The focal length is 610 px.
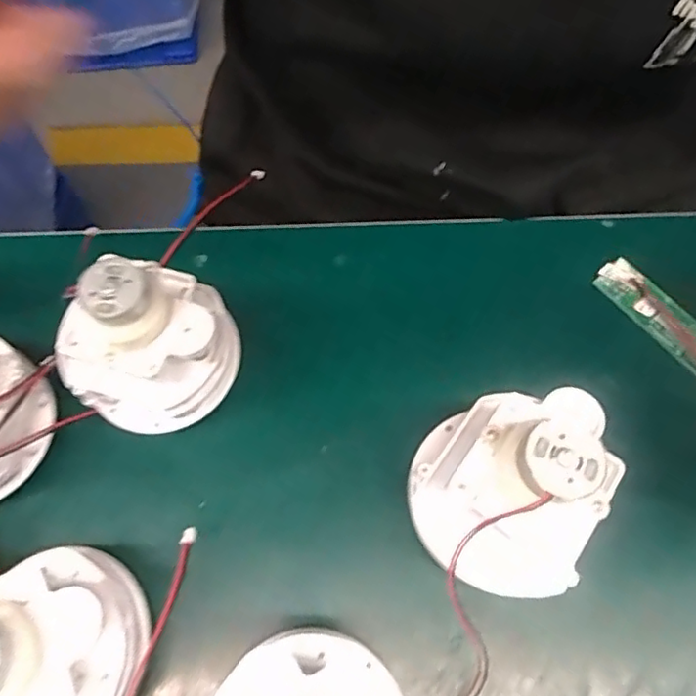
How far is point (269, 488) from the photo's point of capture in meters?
0.27

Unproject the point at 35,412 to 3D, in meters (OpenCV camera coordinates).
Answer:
(-0.139, 0.028, 0.261)

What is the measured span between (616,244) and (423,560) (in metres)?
0.18

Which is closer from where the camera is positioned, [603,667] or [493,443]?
[493,443]

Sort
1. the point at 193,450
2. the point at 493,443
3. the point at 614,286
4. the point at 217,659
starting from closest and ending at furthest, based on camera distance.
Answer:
the point at 493,443 → the point at 217,659 → the point at 193,450 → the point at 614,286

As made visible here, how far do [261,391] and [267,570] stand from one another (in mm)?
78

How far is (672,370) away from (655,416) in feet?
0.07

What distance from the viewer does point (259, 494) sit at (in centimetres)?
27.2

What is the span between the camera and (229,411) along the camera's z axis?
28.1 centimetres

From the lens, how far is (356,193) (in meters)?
0.34

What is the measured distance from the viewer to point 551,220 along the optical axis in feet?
1.05

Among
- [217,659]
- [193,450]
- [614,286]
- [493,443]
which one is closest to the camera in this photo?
[493,443]

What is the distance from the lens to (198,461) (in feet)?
0.89

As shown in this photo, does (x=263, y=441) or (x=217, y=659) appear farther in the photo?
(x=263, y=441)

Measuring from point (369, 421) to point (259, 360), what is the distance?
0.06 m

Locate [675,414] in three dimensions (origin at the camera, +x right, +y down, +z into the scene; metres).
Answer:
(0.146, 0.029, 0.287)

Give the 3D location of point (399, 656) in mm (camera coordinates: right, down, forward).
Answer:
(19, 121, 250)

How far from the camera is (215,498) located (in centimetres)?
26.7

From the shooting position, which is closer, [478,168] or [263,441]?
[263,441]

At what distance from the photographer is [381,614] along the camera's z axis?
259 mm

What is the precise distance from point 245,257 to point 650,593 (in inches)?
9.26

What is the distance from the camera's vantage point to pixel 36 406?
0.26 metres

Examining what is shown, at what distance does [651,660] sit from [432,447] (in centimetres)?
11.8
